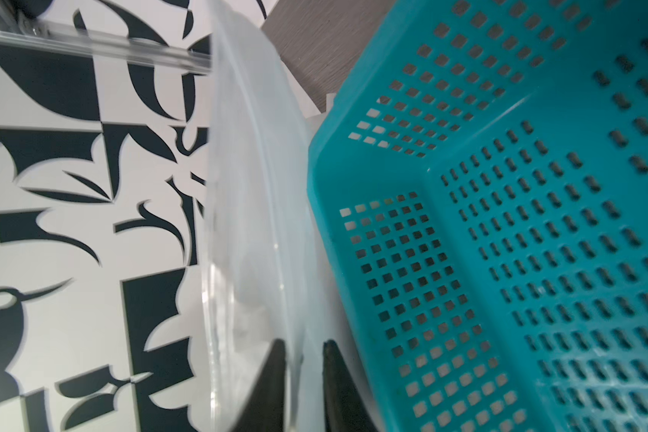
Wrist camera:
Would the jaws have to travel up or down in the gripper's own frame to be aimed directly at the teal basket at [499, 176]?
up
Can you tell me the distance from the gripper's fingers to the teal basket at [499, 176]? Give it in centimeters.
17.8 centimeters
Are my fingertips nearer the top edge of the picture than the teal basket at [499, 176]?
no
